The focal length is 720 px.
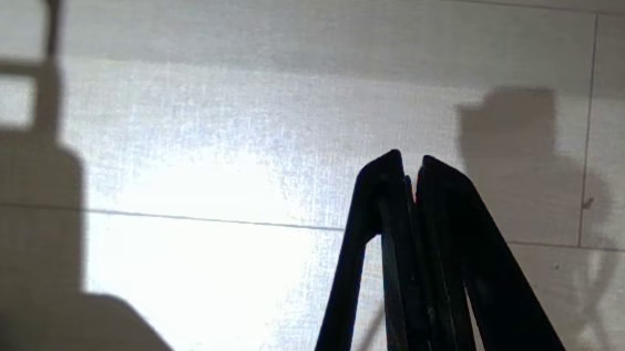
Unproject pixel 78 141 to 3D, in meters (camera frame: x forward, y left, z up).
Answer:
(0.615, 0.194, 0.028)

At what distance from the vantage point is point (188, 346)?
608mm

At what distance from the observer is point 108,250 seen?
61.3 cm

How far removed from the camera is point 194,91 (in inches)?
24.07

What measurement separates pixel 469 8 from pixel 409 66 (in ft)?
0.23

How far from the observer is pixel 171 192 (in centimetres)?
61.1

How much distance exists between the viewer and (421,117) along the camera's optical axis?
1.974 feet

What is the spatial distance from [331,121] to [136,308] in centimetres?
22.7

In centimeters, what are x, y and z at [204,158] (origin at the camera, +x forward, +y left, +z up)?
(61.0, 8.9, 1.4)

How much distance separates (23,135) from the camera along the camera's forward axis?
61.8cm

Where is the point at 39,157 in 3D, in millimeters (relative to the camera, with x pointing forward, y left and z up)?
(617, 227, 15)

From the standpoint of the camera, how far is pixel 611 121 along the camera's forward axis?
1.948 ft

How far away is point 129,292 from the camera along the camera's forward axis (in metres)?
0.61

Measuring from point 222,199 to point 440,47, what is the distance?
223 millimetres

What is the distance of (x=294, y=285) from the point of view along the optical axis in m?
0.60

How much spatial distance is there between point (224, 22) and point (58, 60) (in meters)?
0.14

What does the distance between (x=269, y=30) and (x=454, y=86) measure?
16.2cm

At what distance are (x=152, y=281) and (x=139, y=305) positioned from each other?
0.02 metres
